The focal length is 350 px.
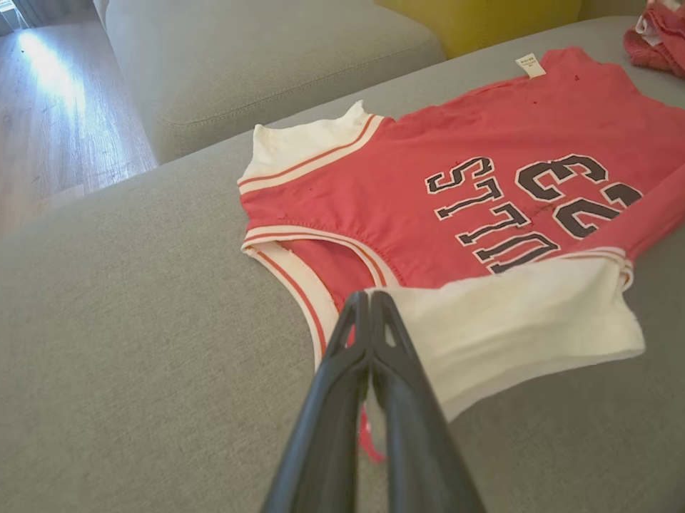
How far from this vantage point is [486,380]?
11.2 cm

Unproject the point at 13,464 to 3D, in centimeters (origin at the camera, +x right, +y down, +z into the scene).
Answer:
(-20.3, 12.9, 21.1)

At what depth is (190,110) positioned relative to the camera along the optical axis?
1.836ft

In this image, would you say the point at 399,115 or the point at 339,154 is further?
the point at 399,115

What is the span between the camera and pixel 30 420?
0.228 m

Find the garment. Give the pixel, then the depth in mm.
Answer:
(554, 121), 332 mm

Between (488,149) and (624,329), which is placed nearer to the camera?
(624,329)

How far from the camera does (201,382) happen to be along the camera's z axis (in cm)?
22.2

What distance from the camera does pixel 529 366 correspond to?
0.391 ft

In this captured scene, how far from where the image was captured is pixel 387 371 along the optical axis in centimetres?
7.4

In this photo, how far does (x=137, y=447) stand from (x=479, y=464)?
197 millimetres

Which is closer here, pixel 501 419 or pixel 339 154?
pixel 501 419

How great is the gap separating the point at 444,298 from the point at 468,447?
0.117 meters

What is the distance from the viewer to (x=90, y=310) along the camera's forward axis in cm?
27.6

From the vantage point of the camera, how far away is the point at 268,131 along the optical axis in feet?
1.332

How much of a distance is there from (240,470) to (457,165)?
0.282 metres

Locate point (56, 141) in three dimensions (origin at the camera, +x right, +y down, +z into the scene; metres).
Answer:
(-1.039, -0.420, 1.322)

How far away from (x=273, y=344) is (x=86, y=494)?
13.1cm
